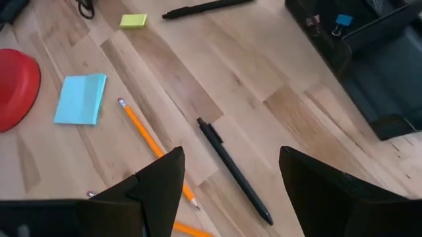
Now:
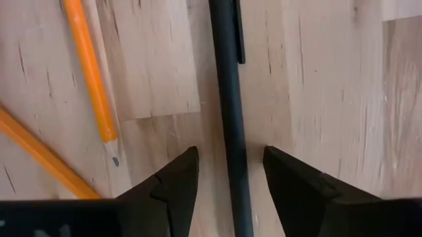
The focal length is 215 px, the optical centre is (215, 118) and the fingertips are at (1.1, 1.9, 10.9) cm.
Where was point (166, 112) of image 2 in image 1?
[207, 176]
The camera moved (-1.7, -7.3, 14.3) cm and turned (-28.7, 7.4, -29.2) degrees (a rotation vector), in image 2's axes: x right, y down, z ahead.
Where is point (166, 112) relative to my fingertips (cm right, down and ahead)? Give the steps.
Match in image 1: (207, 176)
Lens distortion: small
With the camera's turn undone = (207, 176) rotated by (28.7, -7.4, 29.2) degrees = (179, 52)
Disparity in y = 52 − 112 = -60 px
Pixels from centre = 52 − 118 = -66 px
Depth = (focal length × move down − pixels from centre × move ahead) ÷ disparity = (215 × (-7.3) − (-66) × 14.3) ÷ (-60) = (-1569.5 − (-943.8)) ÷ (-60) = -625.7 ÷ (-60) = 10.4 cm
Right of the camera = (x − centre x) × depth ÷ focal length = (166 − 215) × 10.4 ÷ 215 = -2.4 cm
Down from the camera = (y − centre y) × depth ÷ focal length = (112 − 118) × 10.4 ÷ 215 = -0.3 cm
From the fingertips = (right, down, depth) − fingertips = (-2.4, -0.3, 10.4) − (1.1, 1.9, 10.9) = (-3.5, -2.2, -0.5) cm
Between the fingers? no
